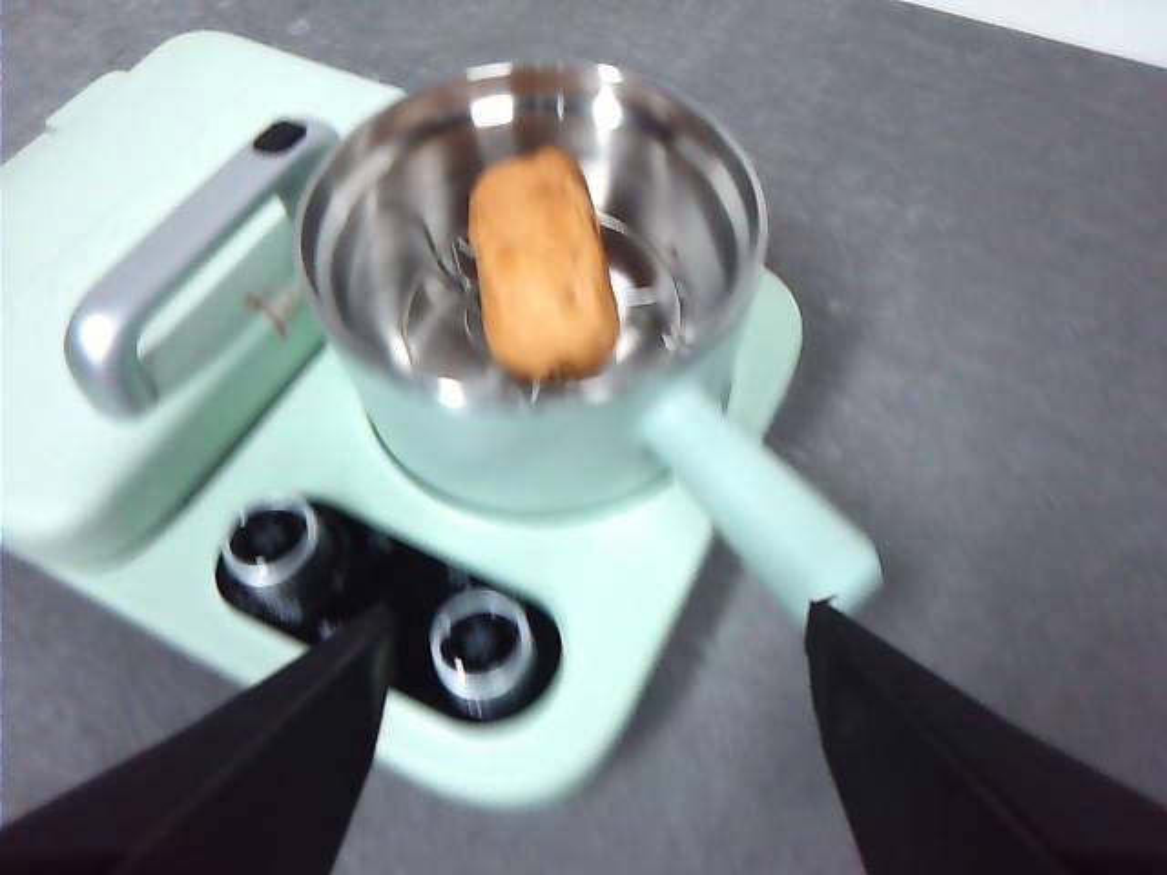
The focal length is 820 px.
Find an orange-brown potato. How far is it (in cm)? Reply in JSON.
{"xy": [540, 263], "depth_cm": 27.0}
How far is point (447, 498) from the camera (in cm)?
31.4
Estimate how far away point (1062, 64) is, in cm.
53.5
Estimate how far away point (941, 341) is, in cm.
42.1
